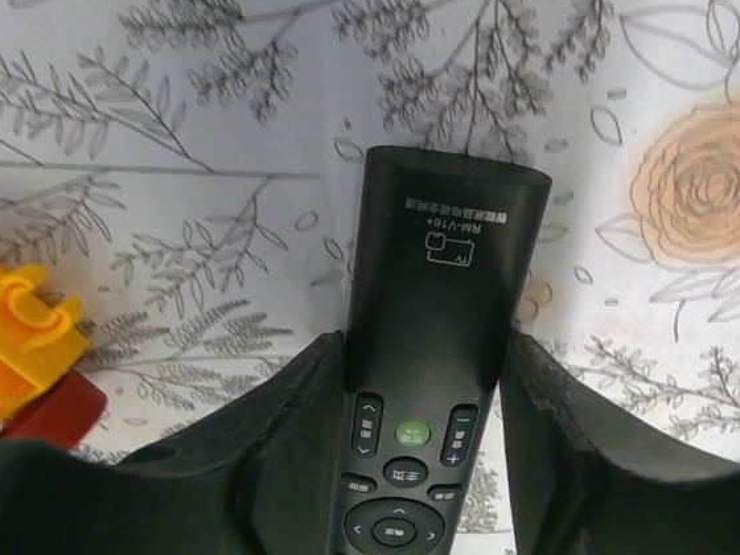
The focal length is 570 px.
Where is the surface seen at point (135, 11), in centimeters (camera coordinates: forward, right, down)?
(12.1, -4.7, -5.4)

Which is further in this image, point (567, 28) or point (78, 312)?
point (78, 312)

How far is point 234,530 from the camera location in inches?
2.60

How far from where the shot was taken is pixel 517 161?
0.407 ft

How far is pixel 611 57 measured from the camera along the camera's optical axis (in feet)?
0.36

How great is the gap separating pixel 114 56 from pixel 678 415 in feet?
0.55

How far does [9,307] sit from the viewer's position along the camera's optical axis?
142 millimetres

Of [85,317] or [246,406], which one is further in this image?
[85,317]

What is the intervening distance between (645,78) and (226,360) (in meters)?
0.13

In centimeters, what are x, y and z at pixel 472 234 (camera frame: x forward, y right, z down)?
(11.9, 2.2, -0.9)

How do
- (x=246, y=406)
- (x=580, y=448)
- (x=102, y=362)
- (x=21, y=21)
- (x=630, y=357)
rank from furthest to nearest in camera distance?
(x=102, y=362)
(x=630, y=357)
(x=21, y=21)
(x=246, y=406)
(x=580, y=448)

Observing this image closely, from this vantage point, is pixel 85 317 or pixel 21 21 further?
pixel 85 317

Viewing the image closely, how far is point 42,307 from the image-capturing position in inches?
5.83

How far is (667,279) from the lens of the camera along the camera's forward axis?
0.13 meters

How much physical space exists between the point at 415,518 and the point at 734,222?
0.11m

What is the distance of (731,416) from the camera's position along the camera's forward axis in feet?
0.50

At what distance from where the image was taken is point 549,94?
116 mm

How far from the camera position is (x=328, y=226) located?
13.8 cm

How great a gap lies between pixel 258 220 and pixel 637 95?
9.0cm

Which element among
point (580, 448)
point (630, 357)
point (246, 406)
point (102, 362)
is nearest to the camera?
point (580, 448)

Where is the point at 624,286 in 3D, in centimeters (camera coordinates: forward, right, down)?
(13.5, 6.4, 0.2)

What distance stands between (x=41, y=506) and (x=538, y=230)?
0.342ft
